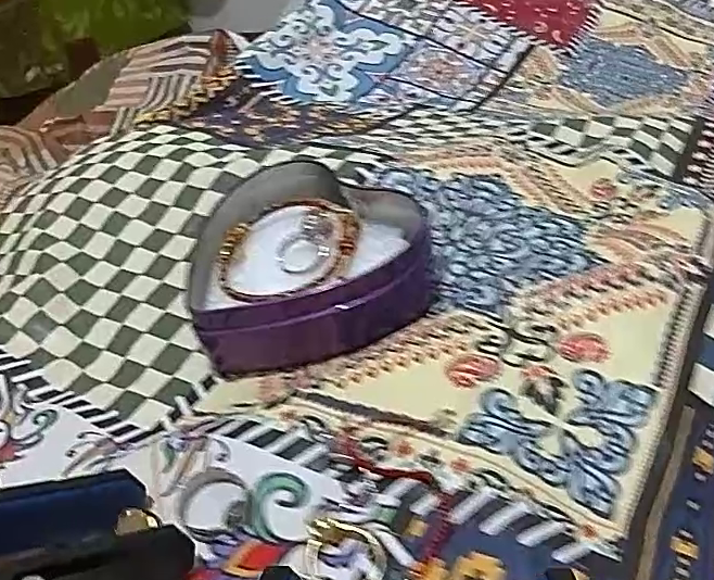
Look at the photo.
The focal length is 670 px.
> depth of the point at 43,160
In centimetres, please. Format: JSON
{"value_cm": 94.5}
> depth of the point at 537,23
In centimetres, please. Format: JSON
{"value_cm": 59.5}
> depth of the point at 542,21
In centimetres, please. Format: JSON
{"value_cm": 59.8}
